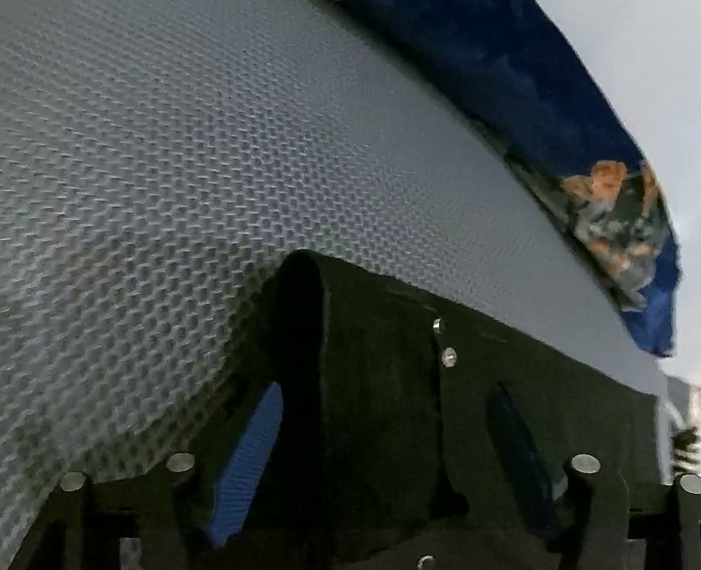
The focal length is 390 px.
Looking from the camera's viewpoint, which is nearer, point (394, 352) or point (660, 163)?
point (394, 352)

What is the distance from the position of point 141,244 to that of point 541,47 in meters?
0.30

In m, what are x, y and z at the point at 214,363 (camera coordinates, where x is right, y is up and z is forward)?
(-0.048, -0.028, 0.132)

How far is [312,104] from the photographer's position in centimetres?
19.7

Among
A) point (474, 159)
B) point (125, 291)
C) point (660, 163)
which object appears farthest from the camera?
point (660, 163)

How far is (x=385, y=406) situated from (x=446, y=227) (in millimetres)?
133

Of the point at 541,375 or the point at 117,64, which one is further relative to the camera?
the point at 541,375

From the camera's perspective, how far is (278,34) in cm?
19.5

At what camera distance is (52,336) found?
9.8 cm

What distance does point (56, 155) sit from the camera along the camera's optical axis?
108 mm

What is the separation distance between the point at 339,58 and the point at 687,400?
4.325 feet

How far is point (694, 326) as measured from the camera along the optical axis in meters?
0.66

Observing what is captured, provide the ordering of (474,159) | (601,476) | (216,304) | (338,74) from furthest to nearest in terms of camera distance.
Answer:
(474,159) > (338,74) > (216,304) > (601,476)

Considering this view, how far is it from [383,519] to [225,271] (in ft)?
0.35

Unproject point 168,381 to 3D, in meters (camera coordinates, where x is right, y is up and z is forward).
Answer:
(-0.061, -0.032, 0.119)

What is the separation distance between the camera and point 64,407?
9.4 centimetres

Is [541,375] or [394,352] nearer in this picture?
[394,352]

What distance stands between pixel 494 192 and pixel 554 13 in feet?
0.65

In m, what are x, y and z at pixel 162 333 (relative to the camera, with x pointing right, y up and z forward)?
(-0.064, -0.016, 0.123)

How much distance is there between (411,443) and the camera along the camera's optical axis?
0.517 feet

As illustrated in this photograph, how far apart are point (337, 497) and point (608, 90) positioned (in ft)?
1.46

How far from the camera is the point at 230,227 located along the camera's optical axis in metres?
0.15

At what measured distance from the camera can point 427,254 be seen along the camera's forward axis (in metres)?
0.22
